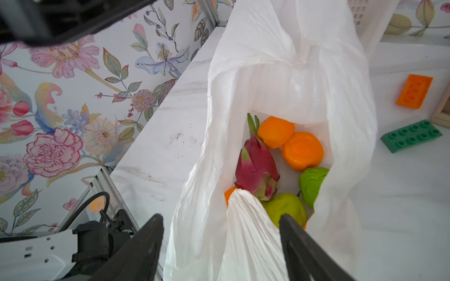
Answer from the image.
Input: If a horizontal line swept up the image from its bottom edge, which would it touch first, the orange at x=277, y=130 or the green fruit at x=313, y=176?
Output: the green fruit
Input: Should a person facing the camera turn right to look at the green fruit at x=313, y=176?
Output: no
Input: To bring the magenta dragon fruit at x=256, y=174 within the gripper's grasp, should the gripper travel toward the camera image's right side?
Output: yes
